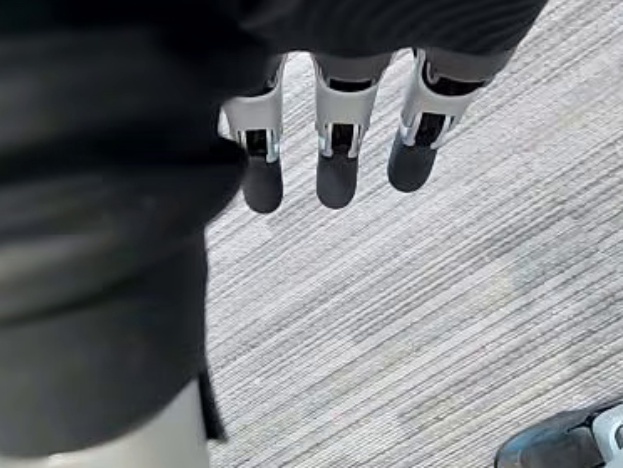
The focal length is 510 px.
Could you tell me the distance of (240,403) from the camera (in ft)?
2.011

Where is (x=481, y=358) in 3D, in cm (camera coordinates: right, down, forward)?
(17.9, 13.1, 54.2)

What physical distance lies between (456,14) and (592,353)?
0.528m

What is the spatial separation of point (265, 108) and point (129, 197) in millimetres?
99

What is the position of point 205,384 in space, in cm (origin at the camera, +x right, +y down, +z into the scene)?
(-1.7, 2.4, 8.1)

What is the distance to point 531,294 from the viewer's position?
53.9cm

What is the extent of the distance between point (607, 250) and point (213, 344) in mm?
459

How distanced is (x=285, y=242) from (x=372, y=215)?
11.5cm

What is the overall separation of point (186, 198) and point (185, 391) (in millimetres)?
27

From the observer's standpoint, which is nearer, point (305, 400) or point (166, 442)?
point (166, 442)

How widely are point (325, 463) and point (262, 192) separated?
47.6 centimetres

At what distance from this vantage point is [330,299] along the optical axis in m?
0.604

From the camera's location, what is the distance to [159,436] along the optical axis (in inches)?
2.55

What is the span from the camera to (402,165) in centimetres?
17.1

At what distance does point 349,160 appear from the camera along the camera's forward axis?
0.574 feet

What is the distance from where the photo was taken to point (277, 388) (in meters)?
0.602

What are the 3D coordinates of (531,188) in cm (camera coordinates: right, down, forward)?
(24.0, -5.0, 56.0)

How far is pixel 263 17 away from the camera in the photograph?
5.8 centimetres

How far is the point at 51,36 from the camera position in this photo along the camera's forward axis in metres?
0.043

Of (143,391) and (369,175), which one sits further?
(369,175)

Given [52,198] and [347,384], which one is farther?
[347,384]
